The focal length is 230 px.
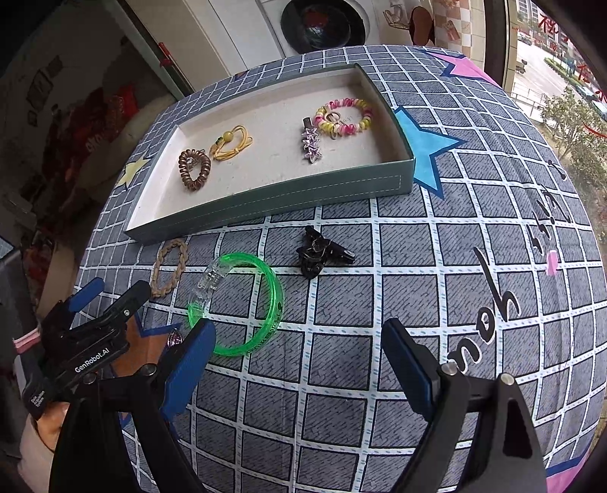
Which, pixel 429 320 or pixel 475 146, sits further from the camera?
pixel 475 146

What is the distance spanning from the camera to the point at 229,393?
14.2cm

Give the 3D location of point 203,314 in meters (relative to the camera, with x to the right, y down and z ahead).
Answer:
(-0.075, 0.045, 0.174)

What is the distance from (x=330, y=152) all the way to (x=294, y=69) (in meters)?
0.290

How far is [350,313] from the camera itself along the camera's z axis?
5.58 inches

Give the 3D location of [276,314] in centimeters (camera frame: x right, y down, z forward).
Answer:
(-1.3, 3.5, 14.5)

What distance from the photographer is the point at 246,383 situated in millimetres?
142

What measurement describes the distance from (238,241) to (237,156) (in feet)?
0.365

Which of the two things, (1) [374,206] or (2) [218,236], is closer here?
(1) [374,206]

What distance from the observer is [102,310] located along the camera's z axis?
228 millimetres

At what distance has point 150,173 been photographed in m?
0.251

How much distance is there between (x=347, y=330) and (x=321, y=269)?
0.043 meters

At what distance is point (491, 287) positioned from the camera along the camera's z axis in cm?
11.4

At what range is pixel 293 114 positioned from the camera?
0.801ft

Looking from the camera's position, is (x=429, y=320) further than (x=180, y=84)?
No

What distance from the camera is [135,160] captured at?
15.27 inches

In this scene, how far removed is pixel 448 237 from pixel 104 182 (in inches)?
68.01

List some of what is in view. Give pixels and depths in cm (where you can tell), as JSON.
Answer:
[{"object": "tan braided bracelet", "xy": [169, 268]}, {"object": "green tray", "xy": [273, 197], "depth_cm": 16.9}, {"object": "pink-yellow bead bracelet", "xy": [347, 115]}, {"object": "green bangle", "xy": [242, 303]}, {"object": "small silver-purple trinket", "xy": [175, 337], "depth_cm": 16.9}, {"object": "brown coil hair tie", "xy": [194, 170]}]
